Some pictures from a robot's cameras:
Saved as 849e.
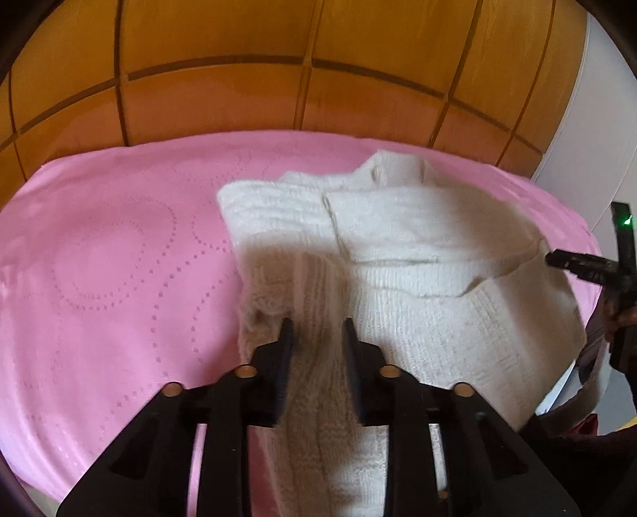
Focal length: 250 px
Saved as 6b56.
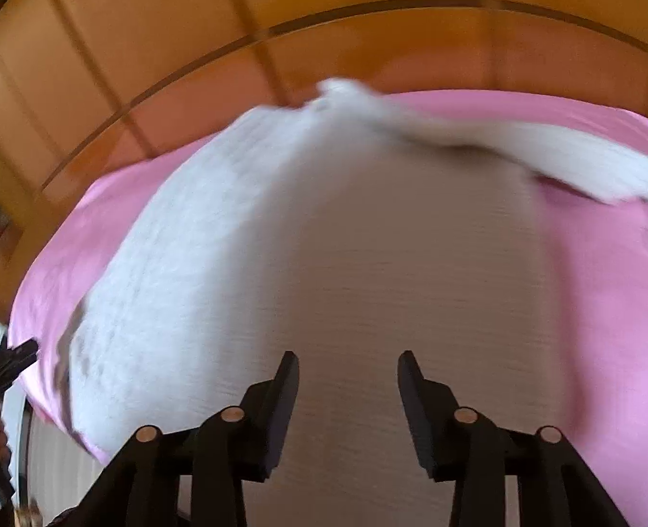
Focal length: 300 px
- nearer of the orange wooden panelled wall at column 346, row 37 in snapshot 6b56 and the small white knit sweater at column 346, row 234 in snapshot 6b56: the small white knit sweater
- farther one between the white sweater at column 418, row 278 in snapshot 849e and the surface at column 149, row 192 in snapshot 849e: the surface at column 149, row 192 in snapshot 849e
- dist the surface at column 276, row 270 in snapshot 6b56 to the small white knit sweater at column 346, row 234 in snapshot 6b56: 0.059 meters
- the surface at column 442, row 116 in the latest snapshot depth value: 0.334 meters
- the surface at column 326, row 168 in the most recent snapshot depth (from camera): 0.276 meters
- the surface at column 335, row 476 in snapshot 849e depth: 0.092 meters
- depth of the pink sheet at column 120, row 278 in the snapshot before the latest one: 0.156 meters
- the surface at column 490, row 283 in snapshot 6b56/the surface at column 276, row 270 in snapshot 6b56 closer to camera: the surface at column 490, row 283 in snapshot 6b56
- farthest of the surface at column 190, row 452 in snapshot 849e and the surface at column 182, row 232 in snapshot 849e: the surface at column 182, row 232 in snapshot 849e
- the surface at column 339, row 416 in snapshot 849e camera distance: 0.114 meters
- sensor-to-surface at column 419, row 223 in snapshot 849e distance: 0.213 meters
